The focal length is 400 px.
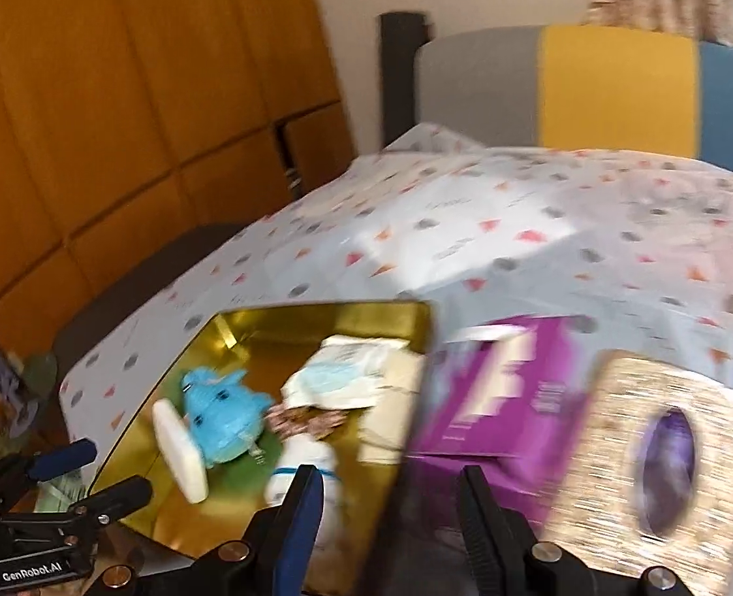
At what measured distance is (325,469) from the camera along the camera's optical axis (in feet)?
0.836

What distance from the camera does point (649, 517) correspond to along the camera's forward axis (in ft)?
0.419

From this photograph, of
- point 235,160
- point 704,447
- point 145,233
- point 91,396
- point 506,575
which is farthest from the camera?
point 235,160

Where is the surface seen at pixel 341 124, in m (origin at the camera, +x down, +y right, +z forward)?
(-0.710, -0.106, 1.526)

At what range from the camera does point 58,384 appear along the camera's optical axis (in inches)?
23.36

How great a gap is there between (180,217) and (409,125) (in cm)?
73.8

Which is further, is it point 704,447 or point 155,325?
point 155,325

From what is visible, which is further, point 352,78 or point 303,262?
point 352,78

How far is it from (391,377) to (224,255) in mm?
564

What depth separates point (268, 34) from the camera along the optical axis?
1.168 meters

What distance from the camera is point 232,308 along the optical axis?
577 millimetres

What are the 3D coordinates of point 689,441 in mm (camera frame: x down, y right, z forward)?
(68, 171, 151)

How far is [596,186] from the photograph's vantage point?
672 millimetres

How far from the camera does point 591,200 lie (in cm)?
62.0

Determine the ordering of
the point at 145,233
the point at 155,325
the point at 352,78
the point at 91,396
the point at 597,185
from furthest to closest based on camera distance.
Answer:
the point at 352,78, the point at 145,233, the point at 597,185, the point at 155,325, the point at 91,396

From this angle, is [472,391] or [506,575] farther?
[472,391]

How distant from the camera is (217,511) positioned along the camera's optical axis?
0.950ft

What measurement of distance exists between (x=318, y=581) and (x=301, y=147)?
140.2cm

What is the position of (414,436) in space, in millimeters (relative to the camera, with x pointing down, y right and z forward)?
(103, 35, 285)

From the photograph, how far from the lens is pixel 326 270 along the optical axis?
58.0cm

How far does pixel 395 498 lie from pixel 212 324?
1.017 ft

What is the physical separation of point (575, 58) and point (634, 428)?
90.9 cm

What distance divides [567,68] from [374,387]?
2.890ft
